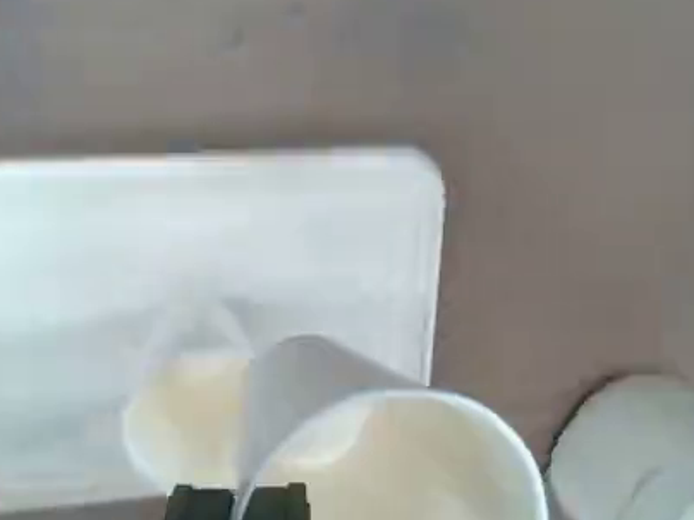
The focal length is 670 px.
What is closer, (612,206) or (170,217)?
(170,217)

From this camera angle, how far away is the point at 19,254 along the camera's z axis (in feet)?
1.180

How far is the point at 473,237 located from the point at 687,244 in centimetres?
15.8

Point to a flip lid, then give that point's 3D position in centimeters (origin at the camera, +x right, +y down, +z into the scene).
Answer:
(689,510), at (19.0, 14.0, 37.8)

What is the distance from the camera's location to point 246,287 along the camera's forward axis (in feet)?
1.314

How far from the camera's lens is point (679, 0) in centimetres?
42.3

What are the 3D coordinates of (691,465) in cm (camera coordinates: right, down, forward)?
(19.8, 12.0, 39.4)

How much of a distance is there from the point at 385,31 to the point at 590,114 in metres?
0.140

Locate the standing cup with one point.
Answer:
[177, 405]

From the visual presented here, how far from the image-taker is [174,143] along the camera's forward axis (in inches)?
14.49

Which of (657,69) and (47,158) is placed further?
(657,69)

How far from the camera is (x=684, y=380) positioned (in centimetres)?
51.1

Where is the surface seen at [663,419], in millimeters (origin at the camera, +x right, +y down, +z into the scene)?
(200, 102, 433)

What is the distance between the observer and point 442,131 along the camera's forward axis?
1.336 ft

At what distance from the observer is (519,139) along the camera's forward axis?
1.383 feet

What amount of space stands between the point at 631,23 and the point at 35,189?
358mm

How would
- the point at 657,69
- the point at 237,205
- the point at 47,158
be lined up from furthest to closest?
1. the point at 657,69
2. the point at 237,205
3. the point at 47,158

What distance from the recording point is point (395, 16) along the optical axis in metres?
0.381

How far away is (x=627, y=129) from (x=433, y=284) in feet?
0.504
